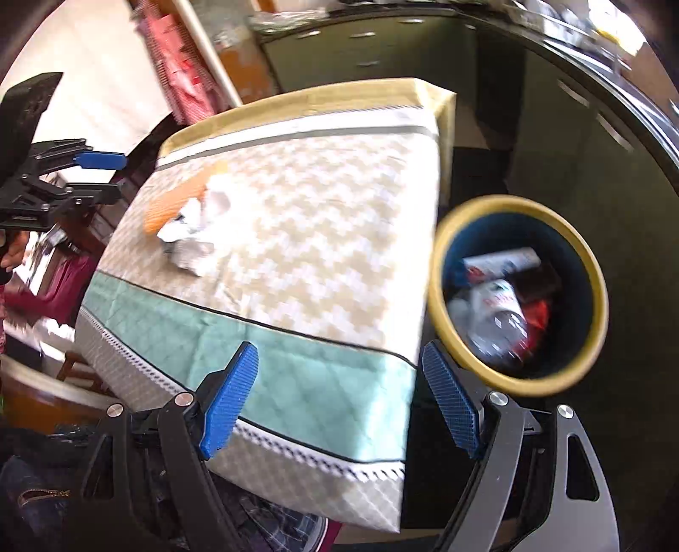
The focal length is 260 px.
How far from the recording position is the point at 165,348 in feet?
0.773

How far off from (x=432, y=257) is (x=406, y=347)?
0.107 metres

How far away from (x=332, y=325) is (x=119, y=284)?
1.218 ft

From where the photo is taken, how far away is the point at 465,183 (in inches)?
43.15

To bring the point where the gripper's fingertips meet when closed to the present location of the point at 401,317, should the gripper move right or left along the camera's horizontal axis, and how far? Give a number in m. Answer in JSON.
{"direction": "right", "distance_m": 0.049}

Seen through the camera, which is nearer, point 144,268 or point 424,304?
point 424,304

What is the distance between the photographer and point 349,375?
183 millimetres

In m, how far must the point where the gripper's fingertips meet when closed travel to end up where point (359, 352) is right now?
0.064

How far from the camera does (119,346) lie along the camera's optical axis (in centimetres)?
25.7

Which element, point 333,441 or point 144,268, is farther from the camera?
point 144,268

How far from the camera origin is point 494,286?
0.280m

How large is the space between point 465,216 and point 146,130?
1362 mm

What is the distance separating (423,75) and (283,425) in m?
1.924

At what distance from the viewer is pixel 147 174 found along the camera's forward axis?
80.83 inches

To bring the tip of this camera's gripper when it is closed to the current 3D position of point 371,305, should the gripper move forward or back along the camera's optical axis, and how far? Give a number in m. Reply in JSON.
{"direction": "forward", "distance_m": 0.076}

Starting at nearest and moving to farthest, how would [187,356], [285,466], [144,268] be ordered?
1. [285,466]
2. [187,356]
3. [144,268]

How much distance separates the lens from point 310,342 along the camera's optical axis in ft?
0.664

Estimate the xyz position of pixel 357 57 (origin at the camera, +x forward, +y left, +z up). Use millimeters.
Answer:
(1233, -128, 1432)

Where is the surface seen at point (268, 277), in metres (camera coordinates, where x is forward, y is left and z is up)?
(0.243, 0.065, 0.002)

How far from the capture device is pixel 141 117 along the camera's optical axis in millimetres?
803

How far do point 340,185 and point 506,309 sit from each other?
0.226 metres

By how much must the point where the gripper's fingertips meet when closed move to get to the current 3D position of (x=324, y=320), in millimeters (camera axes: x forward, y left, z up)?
(79, 11, 4)

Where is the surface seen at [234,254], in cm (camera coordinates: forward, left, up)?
(26.9, 11.2, 2.8)

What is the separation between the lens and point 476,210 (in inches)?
10.84

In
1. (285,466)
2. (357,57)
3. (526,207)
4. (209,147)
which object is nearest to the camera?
(285,466)

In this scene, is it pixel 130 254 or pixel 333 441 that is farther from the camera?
pixel 130 254

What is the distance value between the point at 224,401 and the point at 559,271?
37.7 centimetres
